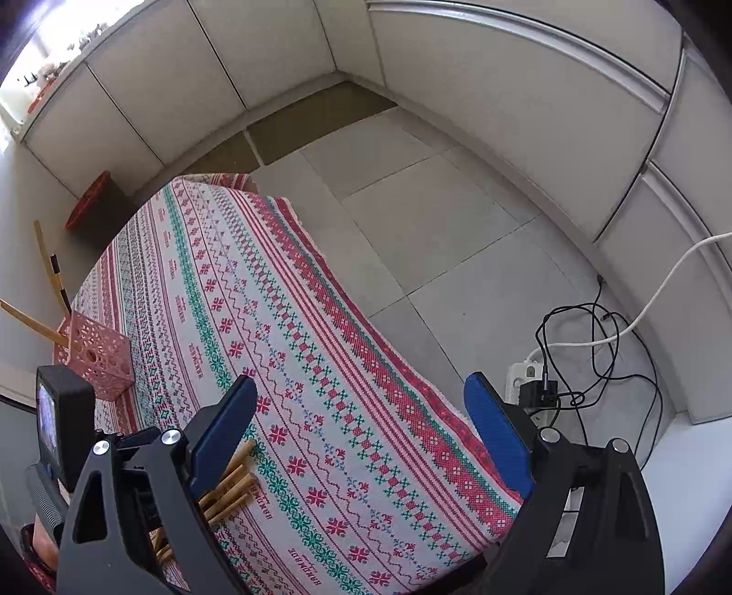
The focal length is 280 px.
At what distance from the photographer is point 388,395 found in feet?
0.64

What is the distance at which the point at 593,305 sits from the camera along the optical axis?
403mm

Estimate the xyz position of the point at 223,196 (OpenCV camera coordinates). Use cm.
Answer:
(-19.1, -14.7, 33.7)

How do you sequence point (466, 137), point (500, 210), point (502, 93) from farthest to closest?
point (466, 137) > point (500, 210) > point (502, 93)

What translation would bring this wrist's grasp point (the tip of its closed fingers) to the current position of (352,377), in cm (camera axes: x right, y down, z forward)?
(-0.8, 1.8, 7.4)

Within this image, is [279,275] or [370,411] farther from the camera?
[279,275]

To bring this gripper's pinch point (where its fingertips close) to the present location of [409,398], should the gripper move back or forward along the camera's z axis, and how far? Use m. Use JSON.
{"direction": "forward", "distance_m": 0.070}

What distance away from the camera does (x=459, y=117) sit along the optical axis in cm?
53.2

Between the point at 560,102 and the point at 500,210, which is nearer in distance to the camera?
the point at 560,102

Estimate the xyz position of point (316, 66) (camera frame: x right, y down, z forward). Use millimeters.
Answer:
(-180, -944, 823)

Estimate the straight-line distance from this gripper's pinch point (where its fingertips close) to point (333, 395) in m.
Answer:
0.08

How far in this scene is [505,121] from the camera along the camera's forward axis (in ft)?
1.34

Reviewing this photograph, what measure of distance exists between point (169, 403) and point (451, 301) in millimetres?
453

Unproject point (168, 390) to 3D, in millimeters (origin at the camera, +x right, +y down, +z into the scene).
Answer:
(-200, 91, 232)

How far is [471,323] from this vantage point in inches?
18.15

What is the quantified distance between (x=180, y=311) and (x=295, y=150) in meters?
0.70

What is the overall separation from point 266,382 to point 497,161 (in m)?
0.65

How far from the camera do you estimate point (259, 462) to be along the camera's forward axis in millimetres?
191

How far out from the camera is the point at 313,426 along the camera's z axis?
0.20m

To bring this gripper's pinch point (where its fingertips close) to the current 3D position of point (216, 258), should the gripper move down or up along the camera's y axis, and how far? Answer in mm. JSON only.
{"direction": "up", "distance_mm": 86}

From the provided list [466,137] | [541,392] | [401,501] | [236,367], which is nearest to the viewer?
[401,501]

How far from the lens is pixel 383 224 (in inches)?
22.97

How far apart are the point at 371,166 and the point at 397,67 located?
319mm

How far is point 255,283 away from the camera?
25.9cm

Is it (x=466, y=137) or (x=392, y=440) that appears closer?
(x=392, y=440)

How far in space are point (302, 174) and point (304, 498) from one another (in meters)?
0.75

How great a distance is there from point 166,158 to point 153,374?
1038 millimetres
